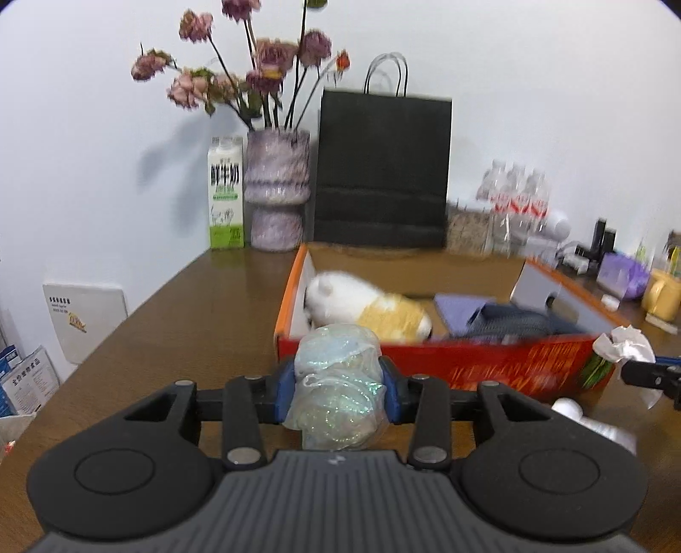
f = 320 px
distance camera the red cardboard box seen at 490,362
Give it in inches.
It's roughly 8.0 in from the lens.

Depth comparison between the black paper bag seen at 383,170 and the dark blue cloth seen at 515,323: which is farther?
the black paper bag

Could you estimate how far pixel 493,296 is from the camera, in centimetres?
Its depth is about 43.6 cm.

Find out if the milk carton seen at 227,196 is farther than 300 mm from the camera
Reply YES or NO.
YES

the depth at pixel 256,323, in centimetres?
The camera is 35.8 cm from pixel 256,323.

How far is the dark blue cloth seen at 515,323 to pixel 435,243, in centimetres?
Just about 44.5 cm.

